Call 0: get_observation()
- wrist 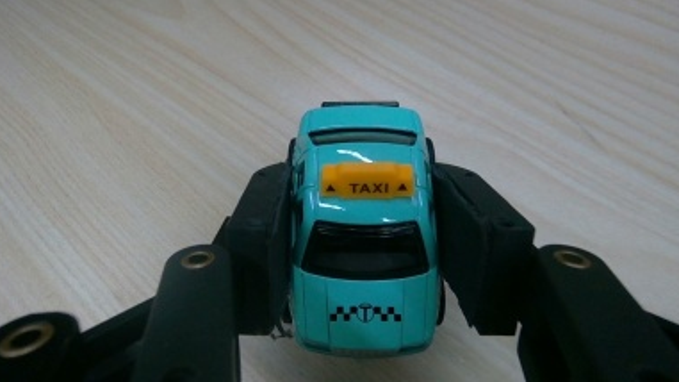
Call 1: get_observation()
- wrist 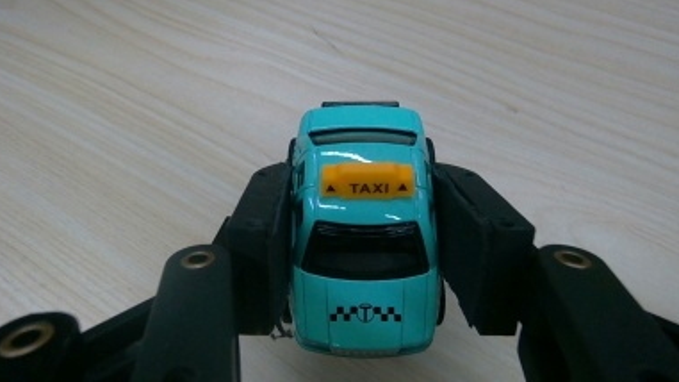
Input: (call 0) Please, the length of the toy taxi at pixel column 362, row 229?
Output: Roughly 5.5 cm.
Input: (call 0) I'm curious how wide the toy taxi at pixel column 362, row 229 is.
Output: Roughly 2.9 cm.
